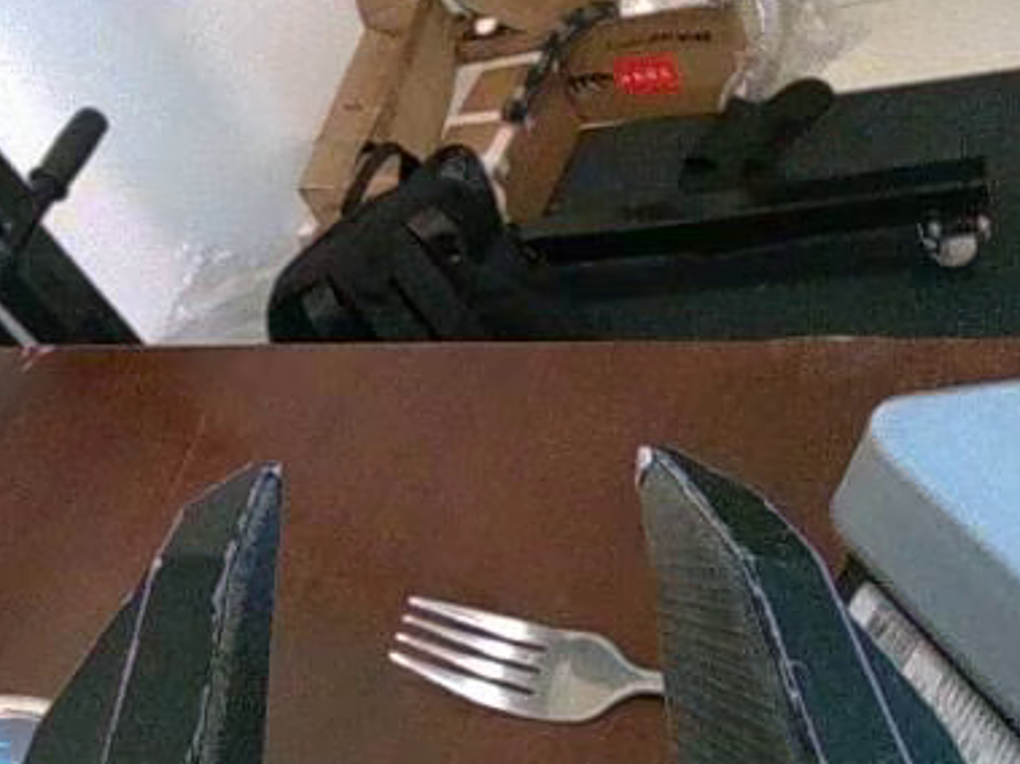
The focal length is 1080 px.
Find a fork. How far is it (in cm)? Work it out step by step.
Pixel: (531, 663)
Endpoints: (516, 718), (536, 623)
Size in the image = √((536 - 516)² + (718 - 623)²) = 97 px
Actual size ≈ 2.3 cm
Distance = focal length × actual size / size in the image = 1080 × 2.3 / 97 = 25.6 cm
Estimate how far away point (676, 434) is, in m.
0.28
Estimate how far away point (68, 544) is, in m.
0.37
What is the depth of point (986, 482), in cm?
11.8
